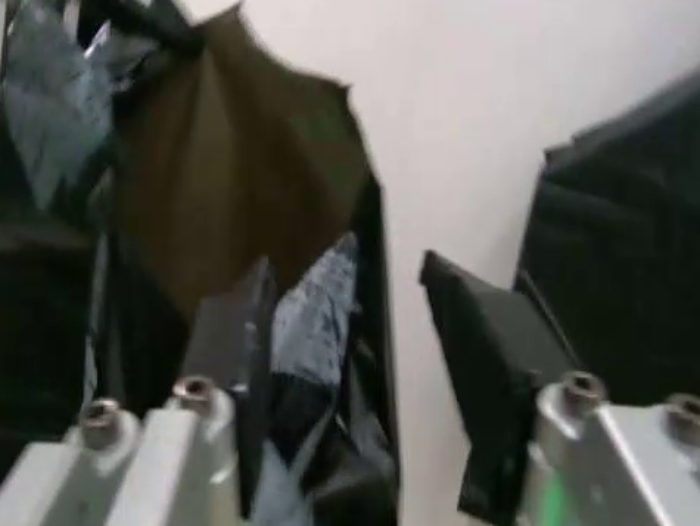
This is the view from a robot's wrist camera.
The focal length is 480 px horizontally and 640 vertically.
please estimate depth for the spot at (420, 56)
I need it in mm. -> 533 millimetres.
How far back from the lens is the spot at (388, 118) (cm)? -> 55.1 centimetres.
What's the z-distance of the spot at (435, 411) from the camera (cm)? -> 52.0 centimetres.
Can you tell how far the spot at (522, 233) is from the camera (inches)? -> 18.9 inches.
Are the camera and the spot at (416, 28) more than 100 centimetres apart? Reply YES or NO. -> NO.
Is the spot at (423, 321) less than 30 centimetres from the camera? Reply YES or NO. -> NO.
